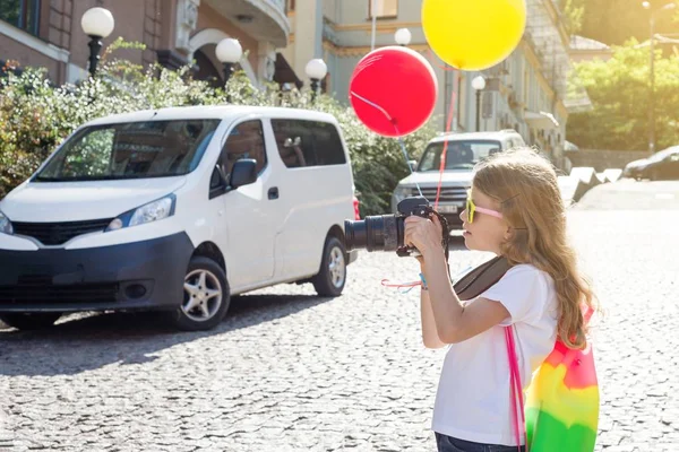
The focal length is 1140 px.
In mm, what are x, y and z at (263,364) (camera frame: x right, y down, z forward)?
(-498, 904, 7426)

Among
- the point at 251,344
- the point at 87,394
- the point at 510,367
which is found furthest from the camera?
the point at 251,344

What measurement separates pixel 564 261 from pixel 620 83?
251 feet

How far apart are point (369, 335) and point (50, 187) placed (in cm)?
283

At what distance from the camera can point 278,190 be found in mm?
10188

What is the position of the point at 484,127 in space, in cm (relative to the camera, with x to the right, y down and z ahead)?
(607, -413, 4750)

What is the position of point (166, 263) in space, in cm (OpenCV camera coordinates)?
(-129, 28, 851)

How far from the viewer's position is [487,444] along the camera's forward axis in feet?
9.27

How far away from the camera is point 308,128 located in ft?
36.8

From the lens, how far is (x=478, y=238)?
2992 millimetres

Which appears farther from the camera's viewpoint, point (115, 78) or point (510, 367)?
point (115, 78)

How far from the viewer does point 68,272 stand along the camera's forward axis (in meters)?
8.30

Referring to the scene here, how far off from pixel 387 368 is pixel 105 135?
390cm

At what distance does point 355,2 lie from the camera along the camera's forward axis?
133 ft

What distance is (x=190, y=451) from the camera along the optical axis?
5117 mm

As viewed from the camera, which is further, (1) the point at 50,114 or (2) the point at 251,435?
(1) the point at 50,114

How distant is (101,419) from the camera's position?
579 cm

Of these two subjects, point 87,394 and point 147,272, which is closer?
point 87,394

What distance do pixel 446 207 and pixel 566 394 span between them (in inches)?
614

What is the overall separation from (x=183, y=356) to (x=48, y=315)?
2.12m

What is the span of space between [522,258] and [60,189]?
665 centimetres

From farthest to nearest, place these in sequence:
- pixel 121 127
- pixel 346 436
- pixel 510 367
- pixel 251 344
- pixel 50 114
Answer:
pixel 50 114 > pixel 121 127 > pixel 251 344 > pixel 346 436 > pixel 510 367

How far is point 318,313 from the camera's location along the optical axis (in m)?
10.1
